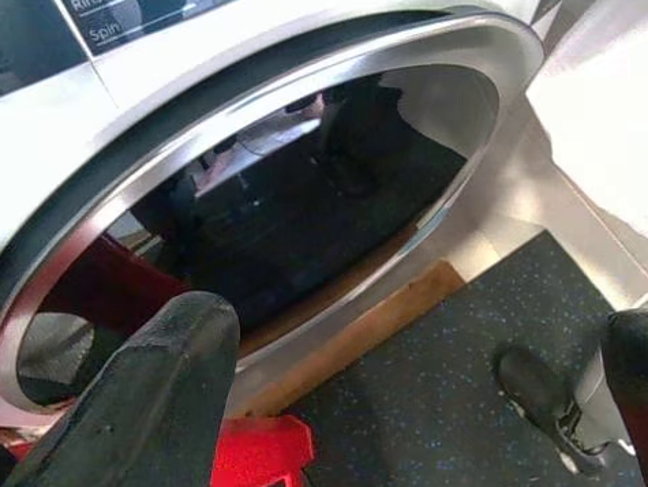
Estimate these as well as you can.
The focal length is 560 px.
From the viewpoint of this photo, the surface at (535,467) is 26 inches away.
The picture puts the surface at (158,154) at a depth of 9 inches.
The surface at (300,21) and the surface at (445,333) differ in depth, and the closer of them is the surface at (300,21).
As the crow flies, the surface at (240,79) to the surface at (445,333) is 23 inches.
